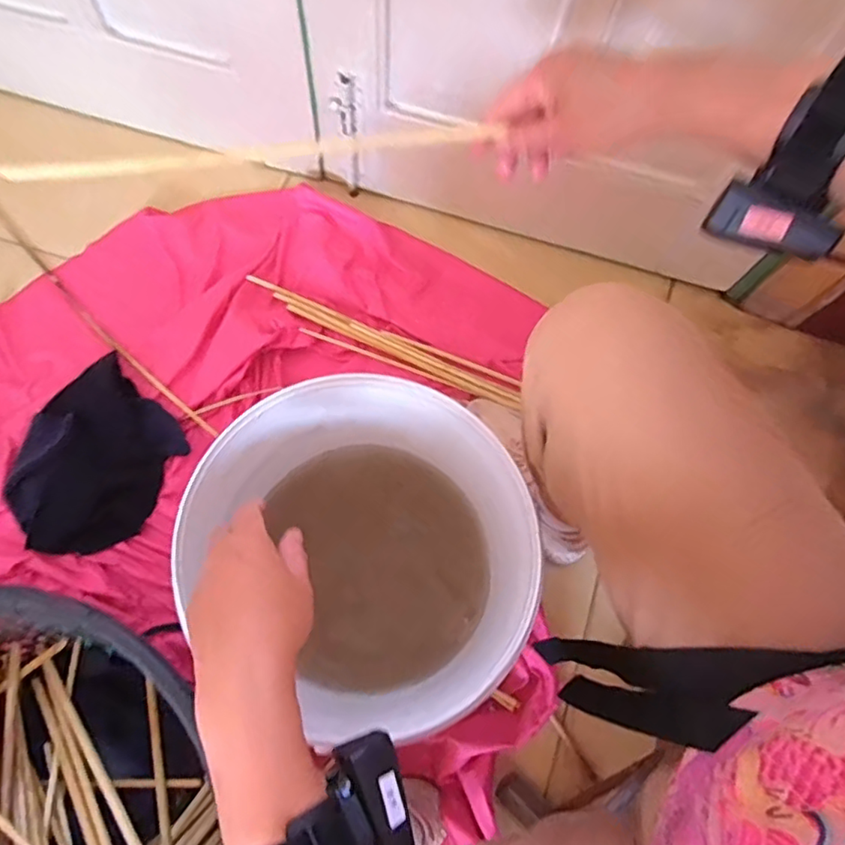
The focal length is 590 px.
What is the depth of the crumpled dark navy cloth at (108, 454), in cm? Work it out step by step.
Endpoints: (26, 546), (169, 412)
Physical span: about 25.0 cm
Apparent span = sqrt((169 - 26)^2 + (546 - 412)^2) = 196 px
Distance from the camera = focal length * physical span / apparent span = 590 * 25.0 / 196 = 75.3 cm
